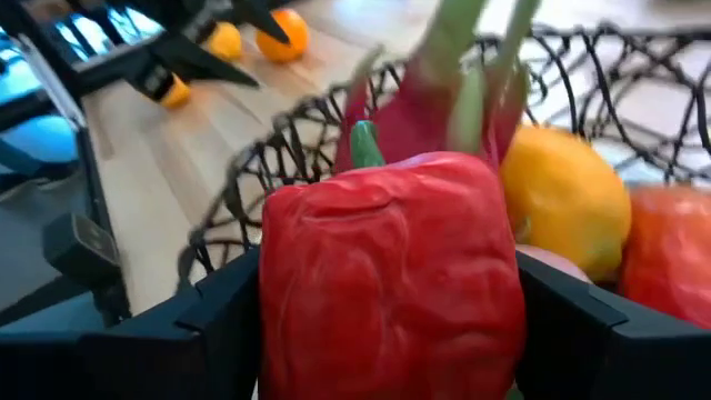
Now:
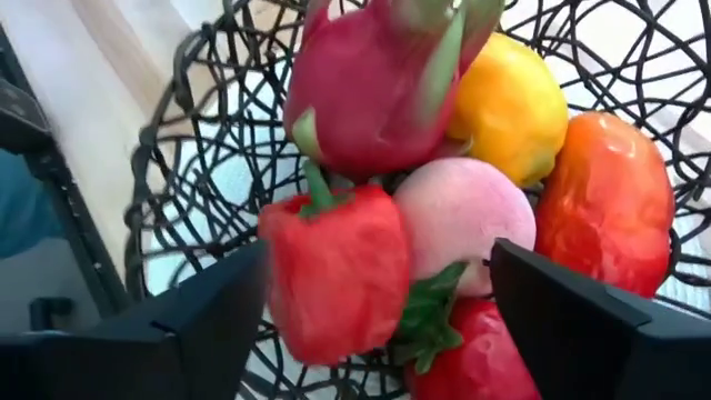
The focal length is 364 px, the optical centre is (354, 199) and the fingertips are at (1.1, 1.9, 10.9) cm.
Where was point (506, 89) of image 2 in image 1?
[551, 171]
